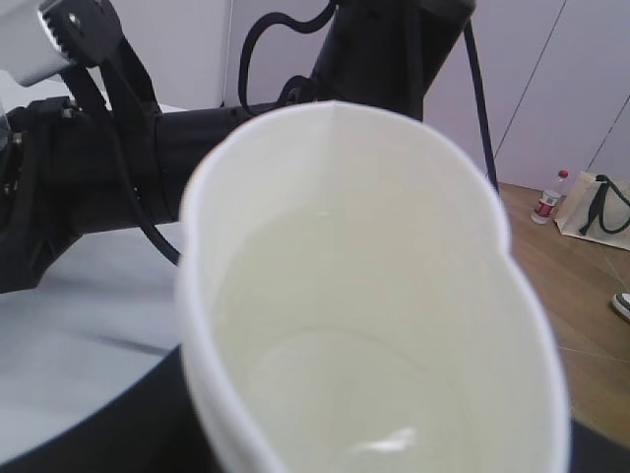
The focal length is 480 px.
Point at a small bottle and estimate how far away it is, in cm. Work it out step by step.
Location: (541, 214)
Opposite edges: (536, 223), (564, 170)
Apparent size = √((564 - 536)² + (223 - 170)²) = 60 px
Actual size ≈ 24.7 cm
Distance from the camera = focal length × actual size / apparent size = 480 × 24.7 / 60 = 197.6 cm
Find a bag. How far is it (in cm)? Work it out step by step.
Location: (594, 214)
Opposite edges: (591, 240), (606, 176)
Apparent size = √((606 - 591)² + (240 - 176)²) = 66 px
Actual size ≈ 27.7 cm
Distance from the camera = focal length × actual size / apparent size = 480 × 27.7 / 66 = 201.5 cm
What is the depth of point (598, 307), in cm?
164.4
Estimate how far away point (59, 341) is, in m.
0.236
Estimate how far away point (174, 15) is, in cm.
125.8
